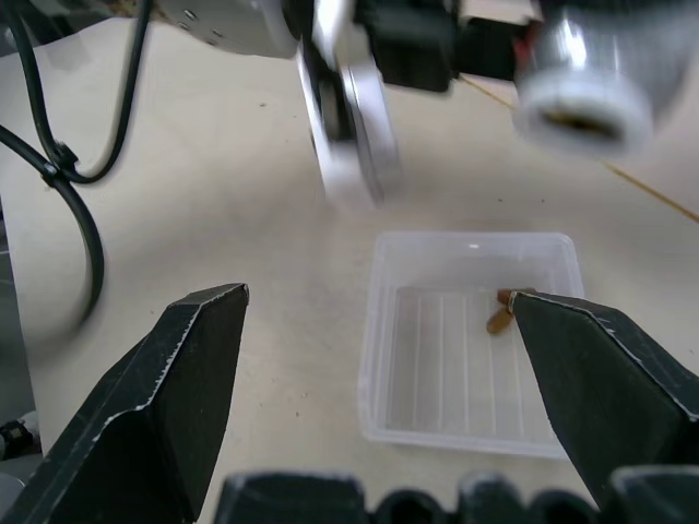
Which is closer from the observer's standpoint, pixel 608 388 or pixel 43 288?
pixel 608 388

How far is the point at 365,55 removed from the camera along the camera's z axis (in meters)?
0.16

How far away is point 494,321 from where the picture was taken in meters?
0.25

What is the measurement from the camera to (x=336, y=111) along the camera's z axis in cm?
13.7

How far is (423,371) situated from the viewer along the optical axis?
0.788ft

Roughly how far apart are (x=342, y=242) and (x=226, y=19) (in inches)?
6.31

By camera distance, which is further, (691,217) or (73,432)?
(691,217)

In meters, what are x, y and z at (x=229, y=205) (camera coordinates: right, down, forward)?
(-0.087, -0.042, 0.332)

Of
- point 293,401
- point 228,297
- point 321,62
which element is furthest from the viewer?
point 293,401

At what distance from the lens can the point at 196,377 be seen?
0.230 feet

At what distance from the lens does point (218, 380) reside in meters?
0.08

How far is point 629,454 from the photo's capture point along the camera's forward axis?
0.213 ft

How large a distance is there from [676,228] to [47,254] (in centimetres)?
43.3

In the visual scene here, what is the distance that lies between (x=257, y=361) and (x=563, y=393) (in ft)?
0.67

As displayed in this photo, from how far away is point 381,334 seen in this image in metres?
0.24

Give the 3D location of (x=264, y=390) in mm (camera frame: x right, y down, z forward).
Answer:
(-45, 75, 249)

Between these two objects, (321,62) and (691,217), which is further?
(691,217)

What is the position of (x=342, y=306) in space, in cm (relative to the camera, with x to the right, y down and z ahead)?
(0.0, 2.9, 27.2)

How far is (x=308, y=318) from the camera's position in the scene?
0.889ft

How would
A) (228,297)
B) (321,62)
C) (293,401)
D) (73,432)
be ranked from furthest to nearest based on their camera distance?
(293,401) > (321,62) > (228,297) > (73,432)

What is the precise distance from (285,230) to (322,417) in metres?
0.14

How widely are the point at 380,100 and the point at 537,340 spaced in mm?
90

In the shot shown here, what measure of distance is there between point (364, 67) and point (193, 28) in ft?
0.30
